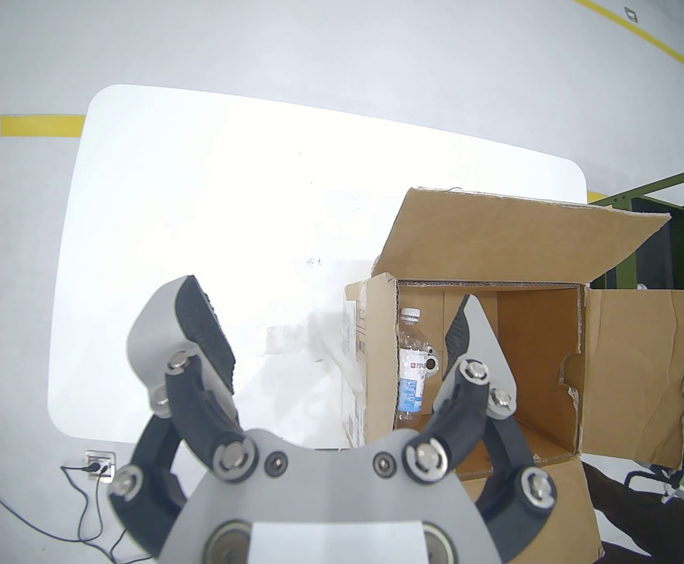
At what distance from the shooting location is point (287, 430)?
0.421m

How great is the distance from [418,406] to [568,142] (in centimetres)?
172.0

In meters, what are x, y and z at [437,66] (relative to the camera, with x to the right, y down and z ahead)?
(0.501, -1.041, 1.155)

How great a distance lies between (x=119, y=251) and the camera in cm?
39.2

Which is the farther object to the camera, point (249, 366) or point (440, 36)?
point (440, 36)

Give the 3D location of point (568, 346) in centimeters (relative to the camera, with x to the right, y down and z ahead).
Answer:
(33.4, 8.8, 34.3)

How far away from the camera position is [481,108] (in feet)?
3.875

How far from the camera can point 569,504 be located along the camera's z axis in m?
0.278

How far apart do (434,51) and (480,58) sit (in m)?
0.258

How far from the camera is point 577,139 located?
4.183 feet

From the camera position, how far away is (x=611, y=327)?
12.23 inches

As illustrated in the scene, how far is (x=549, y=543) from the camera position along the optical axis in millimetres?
255

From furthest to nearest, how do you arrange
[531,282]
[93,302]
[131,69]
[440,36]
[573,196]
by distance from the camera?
[440,36], [131,69], [573,196], [93,302], [531,282]

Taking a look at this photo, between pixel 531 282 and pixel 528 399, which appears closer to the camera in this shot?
pixel 531 282

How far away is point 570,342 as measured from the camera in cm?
33.9

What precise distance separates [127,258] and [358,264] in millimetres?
378

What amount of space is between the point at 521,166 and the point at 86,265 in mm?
820

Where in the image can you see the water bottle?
(411, 367)
